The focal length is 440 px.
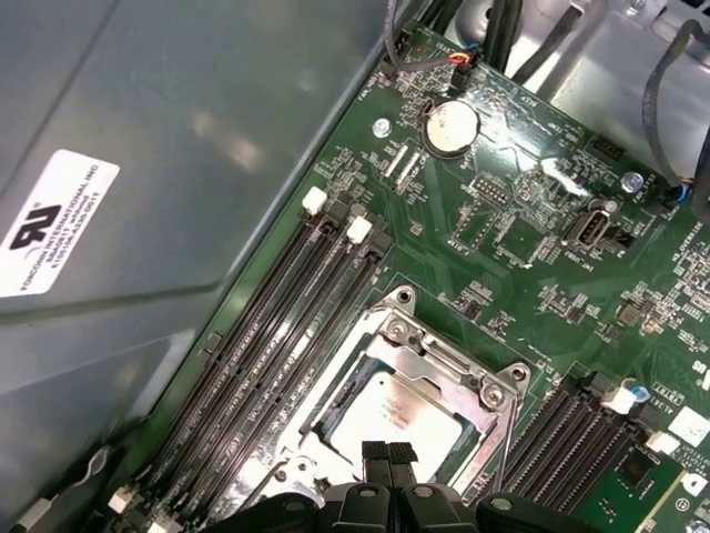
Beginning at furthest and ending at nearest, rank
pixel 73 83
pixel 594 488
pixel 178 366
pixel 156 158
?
pixel 178 366 > pixel 594 488 > pixel 156 158 > pixel 73 83

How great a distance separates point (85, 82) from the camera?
0.220ft

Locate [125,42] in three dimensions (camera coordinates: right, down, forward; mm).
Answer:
(-36, -37, 69)

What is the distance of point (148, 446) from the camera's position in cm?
19.5

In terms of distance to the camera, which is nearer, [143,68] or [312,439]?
[143,68]

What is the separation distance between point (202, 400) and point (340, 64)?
0.483ft

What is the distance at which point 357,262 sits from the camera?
0.181 m

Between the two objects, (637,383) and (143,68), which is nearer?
(143,68)

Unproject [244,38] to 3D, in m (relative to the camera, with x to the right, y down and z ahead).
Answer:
(-0.024, -0.051, 0.096)

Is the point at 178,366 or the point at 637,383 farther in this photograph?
the point at 178,366

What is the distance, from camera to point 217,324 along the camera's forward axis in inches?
7.54

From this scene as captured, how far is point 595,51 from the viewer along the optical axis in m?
0.184

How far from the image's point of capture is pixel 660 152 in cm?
13.3

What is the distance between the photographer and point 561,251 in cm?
17.5

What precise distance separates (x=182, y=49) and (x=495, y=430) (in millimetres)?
169

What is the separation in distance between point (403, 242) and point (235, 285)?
7.4cm

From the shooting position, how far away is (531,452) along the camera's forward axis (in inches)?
6.90

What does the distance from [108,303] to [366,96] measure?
126 mm

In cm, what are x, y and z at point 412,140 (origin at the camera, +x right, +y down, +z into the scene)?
(2.4, -5.4, 17.9)

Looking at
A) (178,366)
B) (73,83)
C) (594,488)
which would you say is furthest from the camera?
(178,366)

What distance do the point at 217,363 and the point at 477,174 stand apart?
0.134 m

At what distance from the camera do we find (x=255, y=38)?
0.099 metres

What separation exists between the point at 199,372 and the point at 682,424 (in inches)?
7.86
